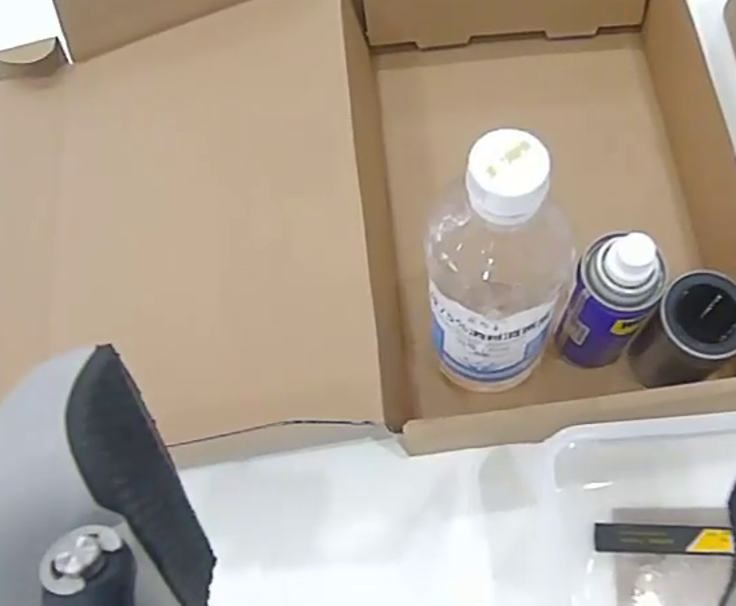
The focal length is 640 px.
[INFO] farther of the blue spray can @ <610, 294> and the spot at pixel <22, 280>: The spot at pixel <22, 280>
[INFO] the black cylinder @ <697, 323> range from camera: 0.335 meters
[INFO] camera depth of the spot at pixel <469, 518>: 0.358 meters
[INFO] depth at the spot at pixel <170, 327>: 0.390 meters
